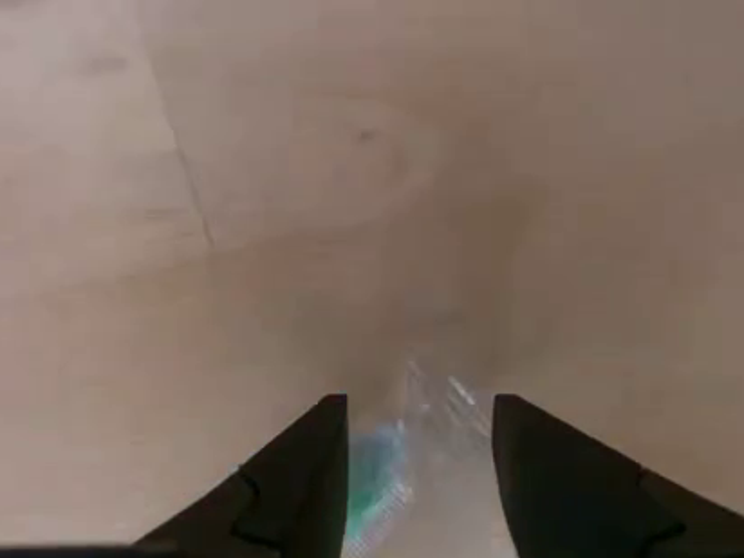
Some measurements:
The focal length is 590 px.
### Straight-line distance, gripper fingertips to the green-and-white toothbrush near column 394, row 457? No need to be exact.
That's about 0.02 m.

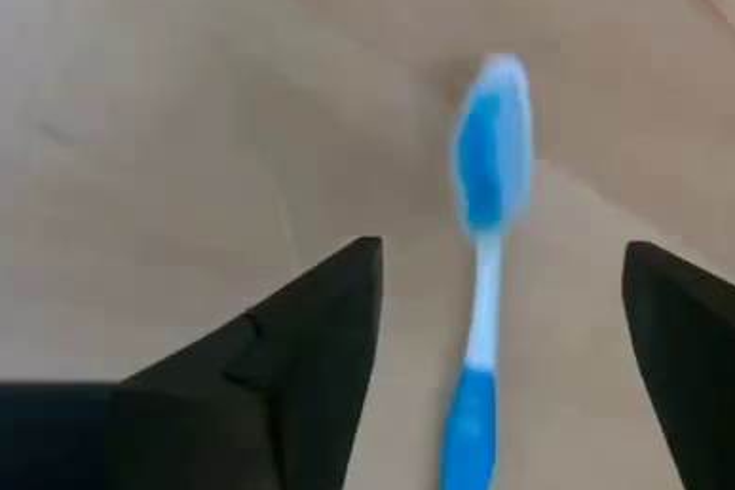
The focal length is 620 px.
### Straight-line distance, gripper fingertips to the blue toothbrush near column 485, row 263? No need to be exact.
That's about 0.02 m.

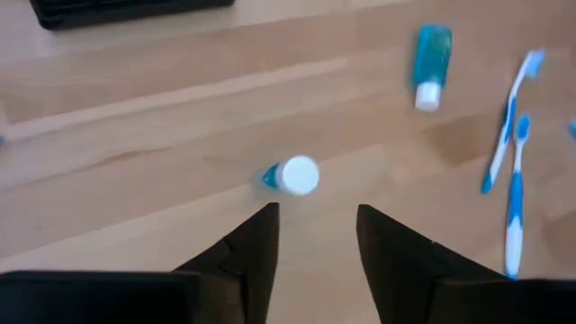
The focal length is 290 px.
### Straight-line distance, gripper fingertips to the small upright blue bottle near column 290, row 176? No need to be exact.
That's about 0.06 m.

